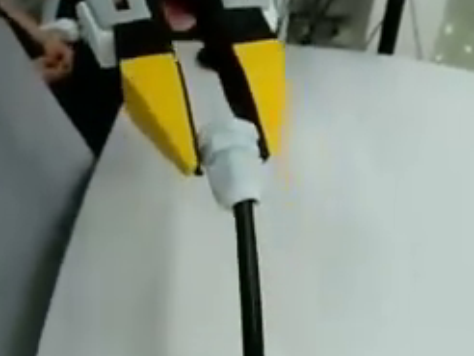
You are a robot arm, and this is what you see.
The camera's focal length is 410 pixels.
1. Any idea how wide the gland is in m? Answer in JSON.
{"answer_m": 0.019}
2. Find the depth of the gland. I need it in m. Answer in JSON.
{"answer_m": 0.128}
